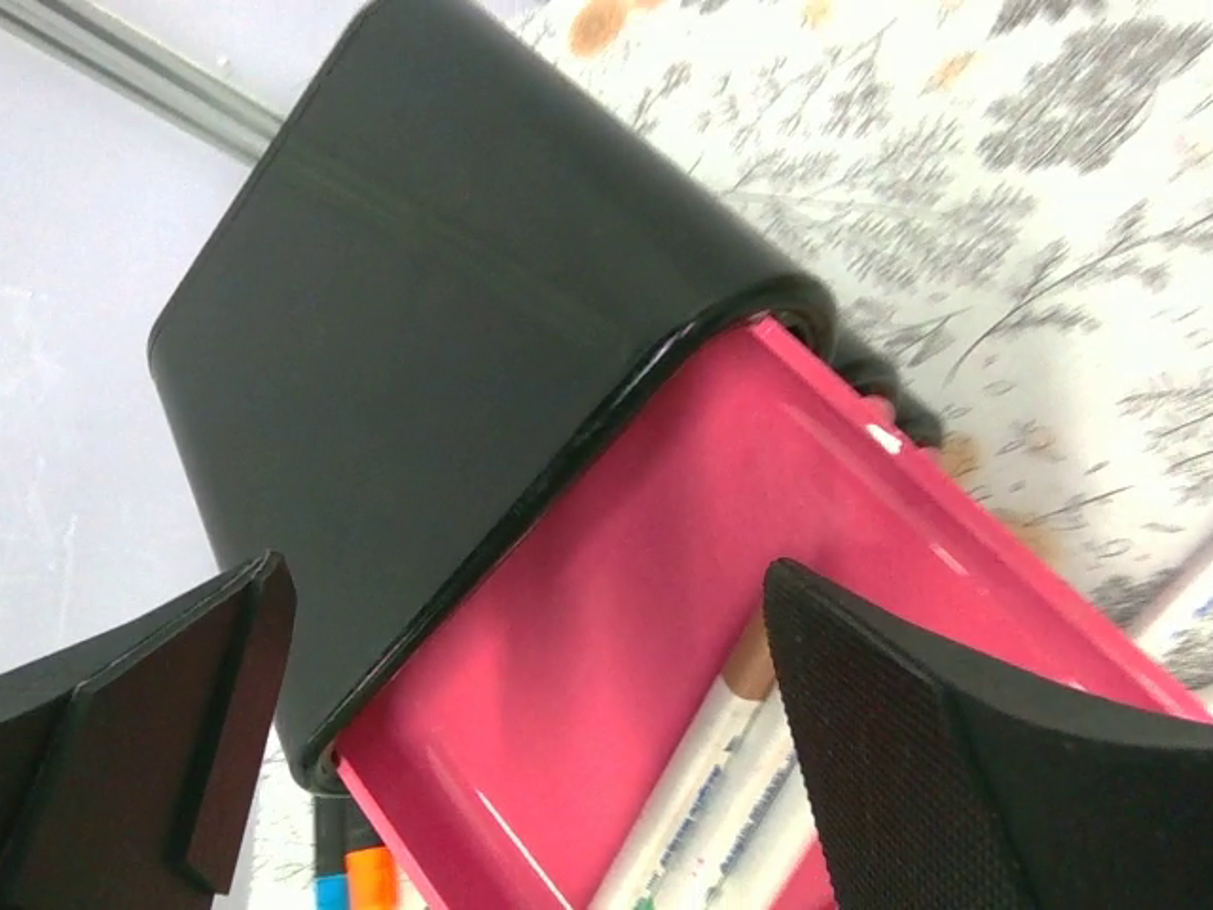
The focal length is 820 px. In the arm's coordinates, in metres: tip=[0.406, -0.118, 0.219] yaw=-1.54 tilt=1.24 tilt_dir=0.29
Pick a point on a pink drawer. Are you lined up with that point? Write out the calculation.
Pink drawer: pixel (677, 569)
Where the gripper would land if lowered straight down: (718, 607)
Gap right in the image ≈ -0.009 m
Gap up in the image ≈ 0.010 m
Image right, in the arm's axes = (cos(yaw), sin(yaw)) = (cos(-1.54), sin(-1.54)) = (0.031, -1.000)
Image up, in the arm's axes = (-sin(yaw), cos(yaw)) = (1.000, 0.031)
Move = gap right × image right + gap up × image up = -0.009 × (0.031, -1.000) + 0.010 × (1.000, 0.031) = (0.010, 0.009) m
New position = tip + move = (0.406, -0.118) + (0.010, 0.009) = (0.416, -0.109) m
Distance to move = √(0.010² + 0.009²) = 0.013 m
Lined up (within 0.02 m)? 0.013 < 0.02, so yes
